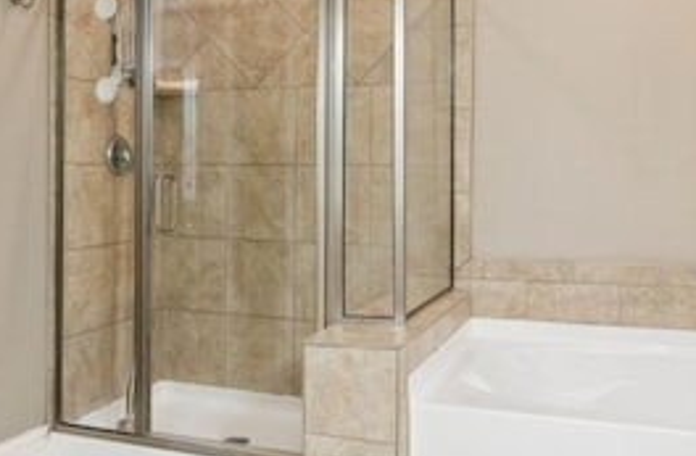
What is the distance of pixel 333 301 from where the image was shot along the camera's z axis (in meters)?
2.93

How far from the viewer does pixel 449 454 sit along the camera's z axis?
2.52 meters

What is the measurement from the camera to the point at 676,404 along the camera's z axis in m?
3.11

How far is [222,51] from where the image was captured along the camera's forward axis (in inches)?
121

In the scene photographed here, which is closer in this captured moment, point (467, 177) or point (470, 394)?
point (470, 394)

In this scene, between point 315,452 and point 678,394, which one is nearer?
point 315,452

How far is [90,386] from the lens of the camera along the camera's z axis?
323 cm

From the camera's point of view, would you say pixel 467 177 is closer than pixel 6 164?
No

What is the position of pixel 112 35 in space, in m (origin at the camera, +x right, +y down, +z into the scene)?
(-0.91, -0.74, 3.13)

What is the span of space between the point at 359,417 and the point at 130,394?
1.09m

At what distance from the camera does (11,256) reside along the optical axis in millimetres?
2934

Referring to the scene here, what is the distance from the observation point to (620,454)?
2369mm

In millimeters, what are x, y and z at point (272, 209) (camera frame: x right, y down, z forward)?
(-292, -73, 3180)

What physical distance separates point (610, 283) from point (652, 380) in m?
0.39

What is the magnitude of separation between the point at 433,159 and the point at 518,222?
49 centimetres

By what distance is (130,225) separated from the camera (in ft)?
10.4

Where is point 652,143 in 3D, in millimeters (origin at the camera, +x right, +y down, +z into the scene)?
(1136, -324, 3272)

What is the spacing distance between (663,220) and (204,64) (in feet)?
5.97

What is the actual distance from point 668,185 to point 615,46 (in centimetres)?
56

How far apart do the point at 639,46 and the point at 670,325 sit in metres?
1.05

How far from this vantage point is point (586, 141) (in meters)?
3.34
